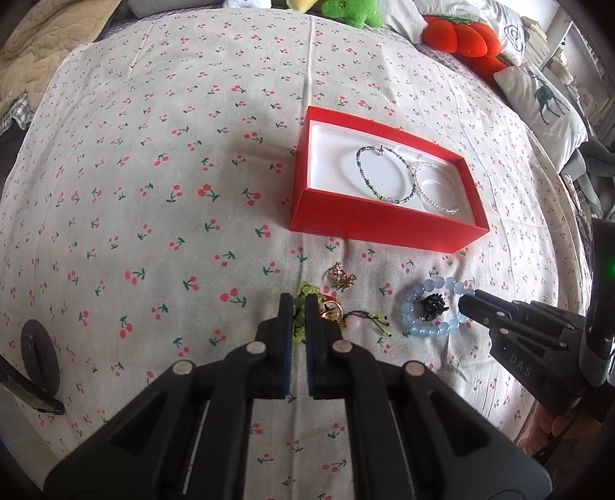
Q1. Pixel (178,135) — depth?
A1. 197 mm.

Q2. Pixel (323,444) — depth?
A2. 124 mm.

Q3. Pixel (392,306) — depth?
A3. 183 mm.

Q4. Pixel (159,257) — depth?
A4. 157 mm.

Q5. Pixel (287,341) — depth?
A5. 80 mm.

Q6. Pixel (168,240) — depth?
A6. 162 mm.

